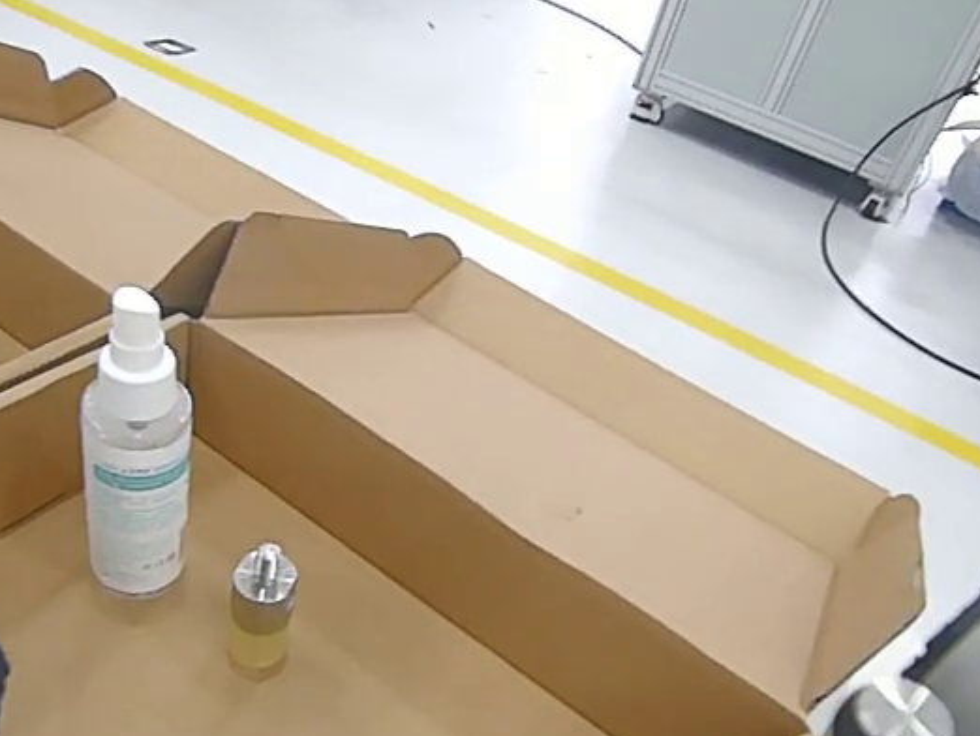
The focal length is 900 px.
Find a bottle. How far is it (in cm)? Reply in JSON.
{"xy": [139, 481], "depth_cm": 34.6}
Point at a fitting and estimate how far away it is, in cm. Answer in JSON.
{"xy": [263, 613], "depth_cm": 35.1}
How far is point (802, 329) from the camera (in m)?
2.007
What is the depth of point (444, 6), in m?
3.553
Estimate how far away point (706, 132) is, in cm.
301.4
